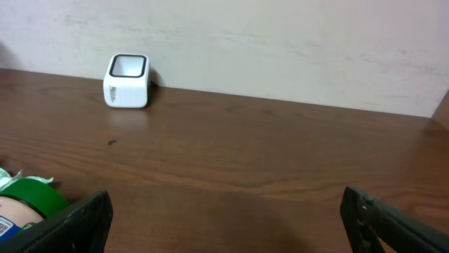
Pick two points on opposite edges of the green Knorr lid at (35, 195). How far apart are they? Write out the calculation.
True span ≈ 2.3 cm
Edge pixels: (31, 205), (42, 182)
Span in pixels = √((42 − 31)² + (205 − 182)²) = 25 px
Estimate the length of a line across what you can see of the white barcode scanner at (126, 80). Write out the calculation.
True span ≈ 8.8 cm
Edge pixels: (104, 80), (148, 80)
Span in pixels = 148 − 104 = 44 px
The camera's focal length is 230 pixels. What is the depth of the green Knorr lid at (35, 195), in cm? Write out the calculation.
Depth = focal length × true span / span in pixels = 230 × 2.3 / 25 = 21.2 cm
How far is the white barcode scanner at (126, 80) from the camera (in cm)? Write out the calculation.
Depth = focal length × true span / span in pixels = 230 × 8.8 / 44 = 46.0 cm
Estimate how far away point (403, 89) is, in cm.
57.7
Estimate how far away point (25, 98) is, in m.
0.48
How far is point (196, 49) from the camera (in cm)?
56.2
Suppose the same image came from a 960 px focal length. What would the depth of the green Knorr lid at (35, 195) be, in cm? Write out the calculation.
Depth = focal length × true span / span in pixels = 960 × 2.3 / 25 = 88.3 cm
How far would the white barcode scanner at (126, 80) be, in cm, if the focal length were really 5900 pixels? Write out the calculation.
Depth = focal length × true span / span in pixels = 5900 × 8.8 / 44 = 1180.0 cm
